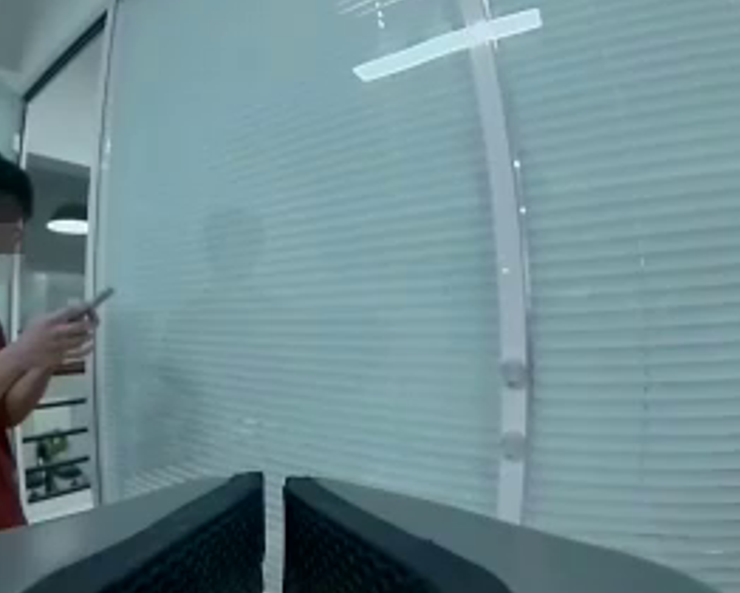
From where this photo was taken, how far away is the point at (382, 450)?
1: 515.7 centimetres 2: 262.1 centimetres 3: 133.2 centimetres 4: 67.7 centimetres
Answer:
4
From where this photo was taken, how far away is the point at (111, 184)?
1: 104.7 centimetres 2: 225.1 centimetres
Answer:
1
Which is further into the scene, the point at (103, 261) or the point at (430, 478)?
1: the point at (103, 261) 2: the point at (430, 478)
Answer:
1
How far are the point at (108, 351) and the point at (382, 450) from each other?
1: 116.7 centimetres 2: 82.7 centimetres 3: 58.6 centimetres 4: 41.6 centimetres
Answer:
2
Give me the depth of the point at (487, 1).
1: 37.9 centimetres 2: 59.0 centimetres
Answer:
2
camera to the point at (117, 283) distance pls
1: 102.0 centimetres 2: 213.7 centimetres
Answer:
1
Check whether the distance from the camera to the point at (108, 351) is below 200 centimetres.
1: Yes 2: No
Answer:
1
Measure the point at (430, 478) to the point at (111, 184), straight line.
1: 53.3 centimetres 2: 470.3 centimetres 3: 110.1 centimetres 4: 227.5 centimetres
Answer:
3
